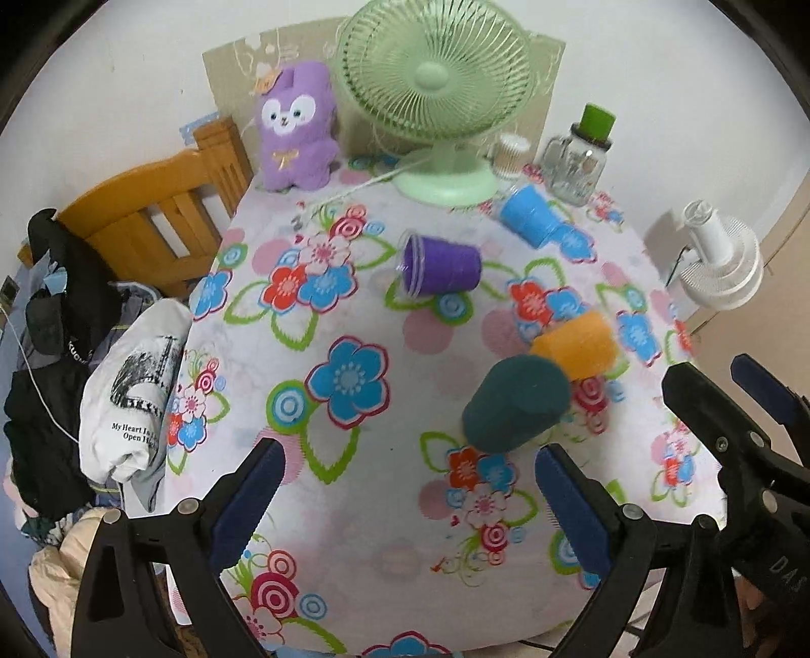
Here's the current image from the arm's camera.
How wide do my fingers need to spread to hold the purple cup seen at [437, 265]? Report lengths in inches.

2.3 in

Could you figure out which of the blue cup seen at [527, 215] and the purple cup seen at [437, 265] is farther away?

the blue cup

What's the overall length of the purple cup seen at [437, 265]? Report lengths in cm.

8.8 cm

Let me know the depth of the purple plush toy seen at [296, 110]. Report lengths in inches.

13.2 in

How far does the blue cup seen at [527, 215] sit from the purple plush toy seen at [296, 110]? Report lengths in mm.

369 mm

